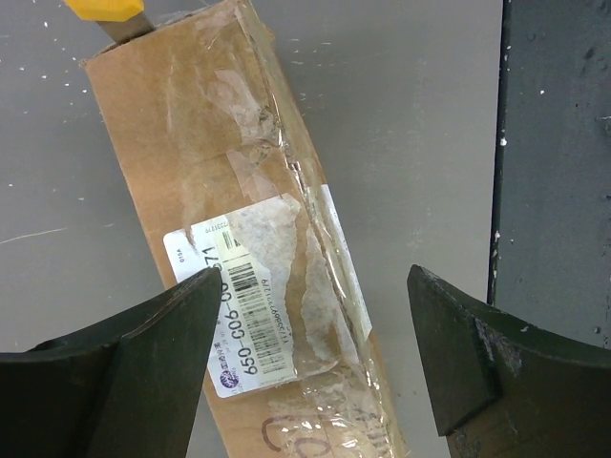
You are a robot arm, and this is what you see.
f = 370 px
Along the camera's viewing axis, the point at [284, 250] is 15.1 centimeters out.
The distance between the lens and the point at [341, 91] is 21.6 centimeters.
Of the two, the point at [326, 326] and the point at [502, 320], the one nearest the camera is the point at [502, 320].
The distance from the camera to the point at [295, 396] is 15.6 centimeters.
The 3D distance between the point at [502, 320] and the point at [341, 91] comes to 16.5 centimeters.
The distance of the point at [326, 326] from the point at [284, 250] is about 3.5 centimeters.
